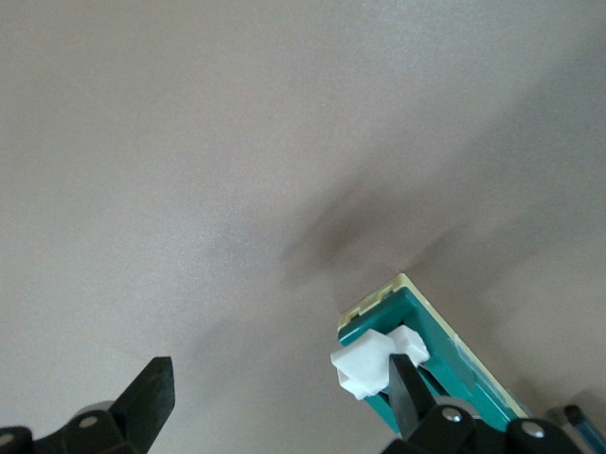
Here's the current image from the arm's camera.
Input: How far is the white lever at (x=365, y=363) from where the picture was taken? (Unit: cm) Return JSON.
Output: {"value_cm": 15.6}
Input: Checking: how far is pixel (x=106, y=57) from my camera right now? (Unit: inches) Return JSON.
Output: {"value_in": 7.5}
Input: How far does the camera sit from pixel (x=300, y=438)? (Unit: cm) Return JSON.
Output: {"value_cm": 23.7}
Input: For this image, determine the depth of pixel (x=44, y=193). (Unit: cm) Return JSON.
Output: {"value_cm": 22.2}
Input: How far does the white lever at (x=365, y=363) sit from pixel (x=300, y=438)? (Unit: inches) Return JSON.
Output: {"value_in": 4.6}
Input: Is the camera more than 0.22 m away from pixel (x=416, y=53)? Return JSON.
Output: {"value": false}
